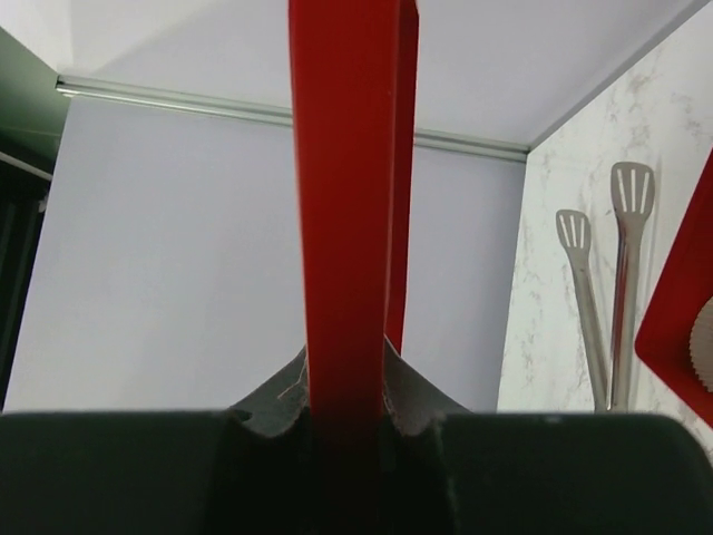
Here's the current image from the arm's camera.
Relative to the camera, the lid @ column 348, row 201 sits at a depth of 60 mm.
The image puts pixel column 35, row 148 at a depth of 1869 mm.
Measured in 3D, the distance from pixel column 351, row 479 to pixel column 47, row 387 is 988 mm.
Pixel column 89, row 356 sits 846 mm from the camera.
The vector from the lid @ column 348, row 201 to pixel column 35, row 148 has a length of 2335 mm.
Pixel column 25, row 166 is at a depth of 2027 mm.
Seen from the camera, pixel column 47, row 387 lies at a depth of 842 mm.
